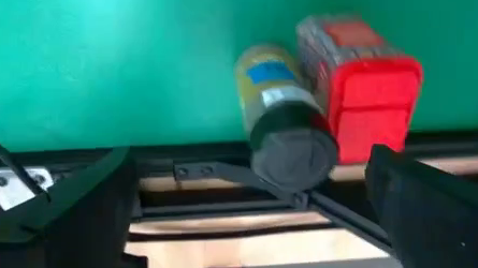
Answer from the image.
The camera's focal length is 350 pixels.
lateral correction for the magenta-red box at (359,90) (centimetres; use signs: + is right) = 6.4
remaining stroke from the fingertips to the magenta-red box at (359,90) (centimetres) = 7.9
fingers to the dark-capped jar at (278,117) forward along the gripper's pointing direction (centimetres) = 6.8
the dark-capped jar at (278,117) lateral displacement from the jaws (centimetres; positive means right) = 2.0
